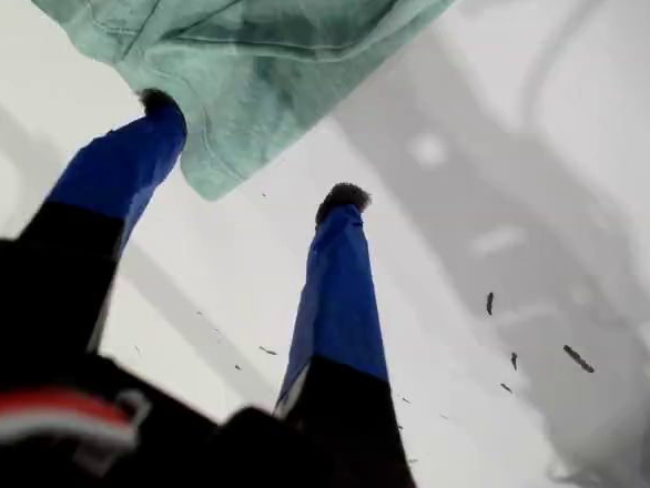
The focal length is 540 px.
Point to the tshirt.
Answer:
(270, 51)

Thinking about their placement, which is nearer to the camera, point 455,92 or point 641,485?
point 455,92

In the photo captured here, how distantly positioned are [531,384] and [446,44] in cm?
14.8

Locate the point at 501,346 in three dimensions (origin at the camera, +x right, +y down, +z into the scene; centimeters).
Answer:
(7.4, 4.3, 23.0)

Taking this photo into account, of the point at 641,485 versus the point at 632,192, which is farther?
the point at 641,485

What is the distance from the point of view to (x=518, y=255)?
202 mm

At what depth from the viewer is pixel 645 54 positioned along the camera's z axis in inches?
5.92

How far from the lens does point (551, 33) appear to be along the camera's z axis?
156mm

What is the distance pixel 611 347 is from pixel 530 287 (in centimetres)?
3.7

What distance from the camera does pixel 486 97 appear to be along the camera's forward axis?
0.568ft

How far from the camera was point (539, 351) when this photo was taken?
0.22 m

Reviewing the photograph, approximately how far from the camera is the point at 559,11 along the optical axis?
152 millimetres

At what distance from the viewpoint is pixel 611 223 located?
180 millimetres

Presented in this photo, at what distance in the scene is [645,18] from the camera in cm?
14.6

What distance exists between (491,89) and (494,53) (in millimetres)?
11

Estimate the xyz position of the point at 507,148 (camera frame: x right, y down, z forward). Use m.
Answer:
(0.060, -0.032, 0.180)
